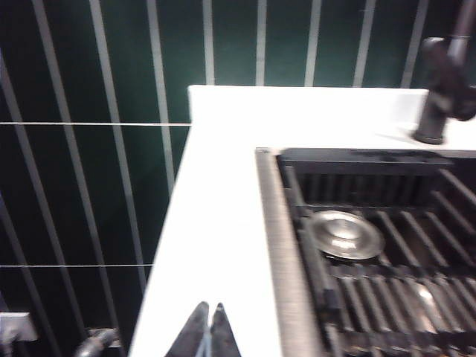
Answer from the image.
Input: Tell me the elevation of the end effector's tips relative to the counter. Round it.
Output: 0.10 m
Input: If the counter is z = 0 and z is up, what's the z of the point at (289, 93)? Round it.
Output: 0.05 m
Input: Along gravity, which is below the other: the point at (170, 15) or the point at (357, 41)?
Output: The point at (357, 41)
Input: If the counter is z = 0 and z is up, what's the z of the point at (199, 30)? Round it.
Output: 0.13 m
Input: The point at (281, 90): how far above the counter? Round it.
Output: 0.05 m
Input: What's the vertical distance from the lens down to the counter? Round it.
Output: 0.18 m
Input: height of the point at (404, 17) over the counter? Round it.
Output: 0.16 m
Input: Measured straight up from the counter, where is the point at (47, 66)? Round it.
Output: 0.08 m
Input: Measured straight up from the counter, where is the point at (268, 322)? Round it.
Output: 0.00 m
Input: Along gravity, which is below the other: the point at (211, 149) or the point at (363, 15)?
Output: The point at (211, 149)
